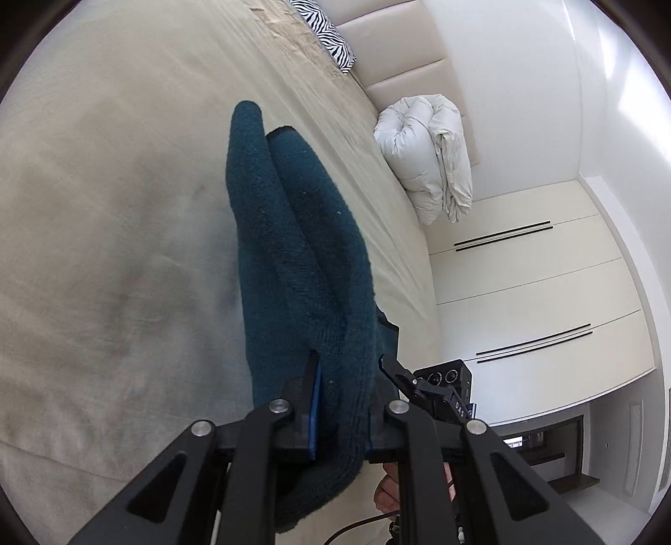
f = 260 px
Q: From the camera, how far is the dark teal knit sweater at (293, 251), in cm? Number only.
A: 10.9
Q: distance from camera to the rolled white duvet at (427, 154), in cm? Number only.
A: 100.1
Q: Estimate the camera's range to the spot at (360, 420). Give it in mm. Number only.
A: 79
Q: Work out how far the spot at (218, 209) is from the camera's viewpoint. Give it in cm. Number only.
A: 18.7
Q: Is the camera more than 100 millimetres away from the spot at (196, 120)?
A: Yes
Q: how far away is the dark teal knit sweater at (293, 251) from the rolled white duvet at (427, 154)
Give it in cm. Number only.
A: 115.6
